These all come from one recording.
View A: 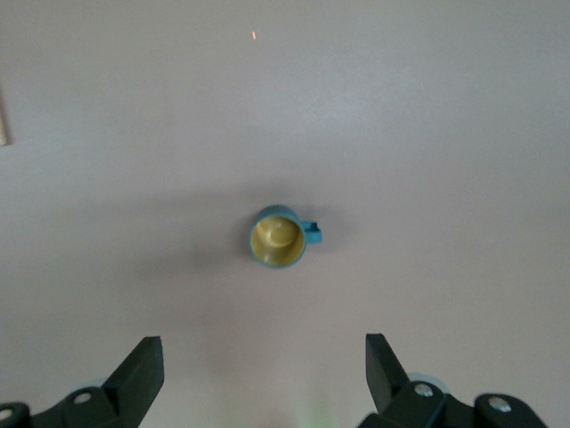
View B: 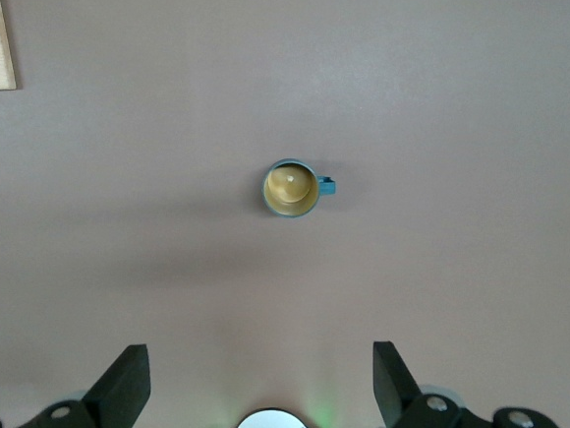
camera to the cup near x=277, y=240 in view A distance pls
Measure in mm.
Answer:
580 mm or so.
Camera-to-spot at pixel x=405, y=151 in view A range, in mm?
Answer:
About 564 mm.
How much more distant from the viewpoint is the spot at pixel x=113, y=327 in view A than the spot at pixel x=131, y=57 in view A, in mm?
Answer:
It's 89 mm deeper.
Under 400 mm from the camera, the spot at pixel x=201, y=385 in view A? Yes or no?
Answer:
No
